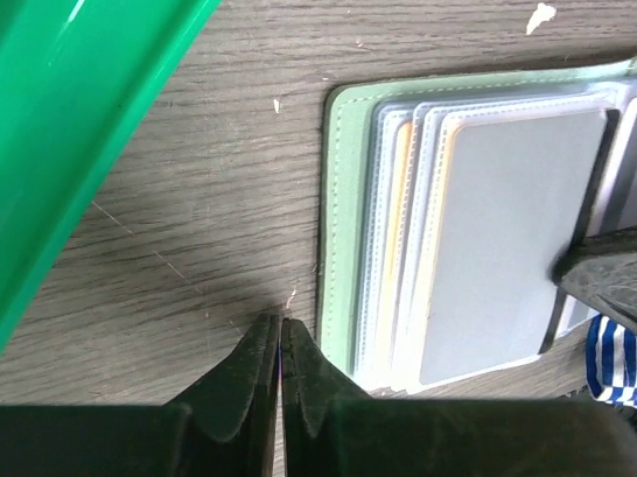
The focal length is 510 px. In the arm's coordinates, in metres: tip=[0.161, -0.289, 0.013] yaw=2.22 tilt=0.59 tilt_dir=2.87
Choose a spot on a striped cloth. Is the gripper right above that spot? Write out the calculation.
Striped cloth: pixel (636, 379)
Going straight down, the gripper lands at: (275, 324)
Gap right in the picture ≈ 0.174 m
Gap up in the picture ≈ -0.074 m
Picture right, in the arm's axes = (cos(yaw), sin(yaw)) = (cos(2.22), sin(2.22)) = (-0.605, 0.797)
Picture up, in the arm's axes = (-sin(yaw), cos(yaw)) = (-0.797, -0.605)
Move = gap right · picture right + gap up · picture up = 0.174 · (-0.605, 0.797) + (-0.074) · (-0.797, -0.605) = (-0.046, 0.183) m
Goal = tip + move = (0.161, -0.289) + (-0.046, 0.183) = (0.115, -0.106) m
Length of the move = √((-0.046)² + 0.183²) = 0.189 m
Lined up (within 0.02 m)? 0.189 ≥ 0.02, so no
